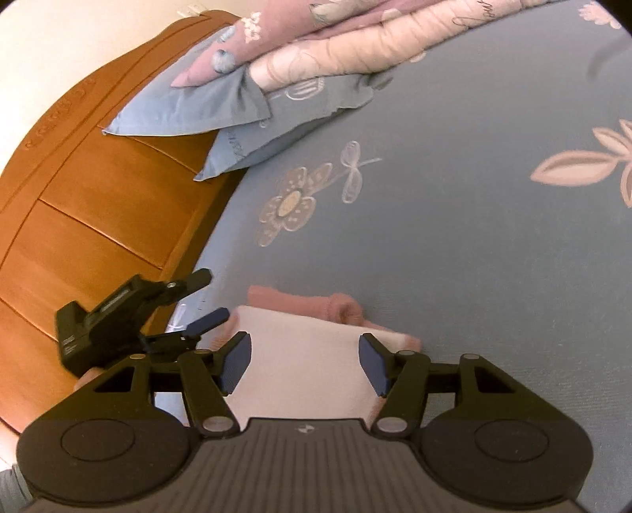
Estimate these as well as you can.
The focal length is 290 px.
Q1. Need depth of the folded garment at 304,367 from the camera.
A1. 231 mm

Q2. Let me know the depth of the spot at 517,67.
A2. 206 mm

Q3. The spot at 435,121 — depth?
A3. 277 mm

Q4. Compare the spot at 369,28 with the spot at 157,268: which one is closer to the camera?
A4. the spot at 369,28

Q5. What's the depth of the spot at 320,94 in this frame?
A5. 482 mm

